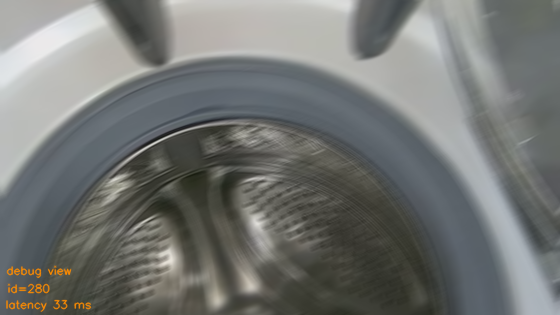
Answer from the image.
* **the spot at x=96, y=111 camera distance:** 12.9 inches
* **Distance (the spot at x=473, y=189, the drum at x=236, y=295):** 14.0 inches
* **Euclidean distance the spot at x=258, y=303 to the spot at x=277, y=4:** 14.1 inches
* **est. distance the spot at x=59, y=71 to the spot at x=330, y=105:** 8.1 inches
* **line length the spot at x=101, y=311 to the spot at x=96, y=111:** 12.3 inches
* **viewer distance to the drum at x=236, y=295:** 22.6 inches
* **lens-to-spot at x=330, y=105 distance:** 13.3 inches
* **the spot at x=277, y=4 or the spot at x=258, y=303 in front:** The spot at x=277, y=4
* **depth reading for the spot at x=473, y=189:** 11.7 inches
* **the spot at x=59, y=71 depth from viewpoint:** 13.6 inches
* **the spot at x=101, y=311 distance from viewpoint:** 21.4 inches
